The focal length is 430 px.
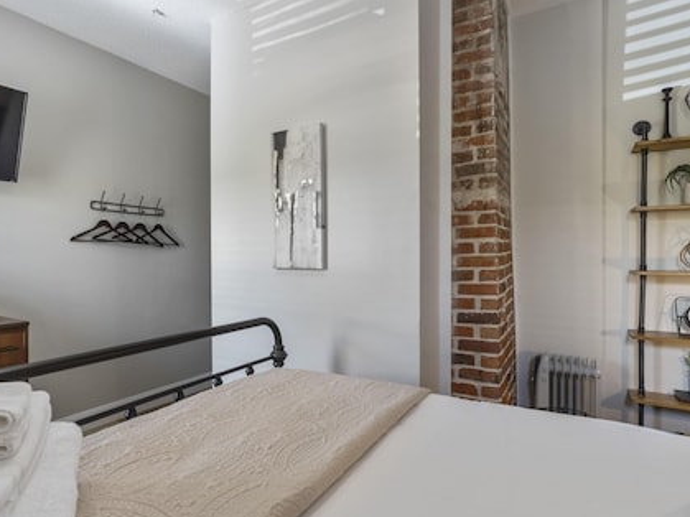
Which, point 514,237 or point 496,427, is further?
point 514,237

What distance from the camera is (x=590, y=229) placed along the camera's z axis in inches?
100

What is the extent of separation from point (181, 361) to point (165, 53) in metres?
2.42

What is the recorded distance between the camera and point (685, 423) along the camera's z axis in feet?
7.88

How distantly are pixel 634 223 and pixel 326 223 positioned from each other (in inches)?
68.1

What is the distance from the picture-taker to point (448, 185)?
2166mm

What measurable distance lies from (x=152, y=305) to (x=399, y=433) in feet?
8.80

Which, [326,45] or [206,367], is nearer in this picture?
[326,45]

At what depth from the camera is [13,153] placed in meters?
2.30

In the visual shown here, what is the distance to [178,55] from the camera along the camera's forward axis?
2965 mm

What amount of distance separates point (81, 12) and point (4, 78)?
59cm

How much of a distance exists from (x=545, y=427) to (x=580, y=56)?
226 cm

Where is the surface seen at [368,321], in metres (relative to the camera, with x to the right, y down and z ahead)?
(0.10, 0.29, 2.02)

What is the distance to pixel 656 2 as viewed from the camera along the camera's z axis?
2378mm

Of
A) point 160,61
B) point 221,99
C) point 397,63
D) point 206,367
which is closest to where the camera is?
point 397,63

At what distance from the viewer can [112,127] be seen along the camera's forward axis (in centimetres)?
296

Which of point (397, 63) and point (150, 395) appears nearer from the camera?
point (150, 395)

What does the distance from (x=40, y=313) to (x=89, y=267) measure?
0.42m

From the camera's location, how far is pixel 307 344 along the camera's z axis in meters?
2.18

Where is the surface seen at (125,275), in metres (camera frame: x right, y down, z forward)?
(-1.61, 0.12, 3.07)

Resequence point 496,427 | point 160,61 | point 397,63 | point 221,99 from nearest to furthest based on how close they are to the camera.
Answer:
1. point 496,427
2. point 397,63
3. point 221,99
4. point 160,61

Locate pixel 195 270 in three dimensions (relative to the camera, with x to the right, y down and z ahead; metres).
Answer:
(-1.30, 0.10, 3.64)

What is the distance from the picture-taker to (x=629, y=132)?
2.45 meters
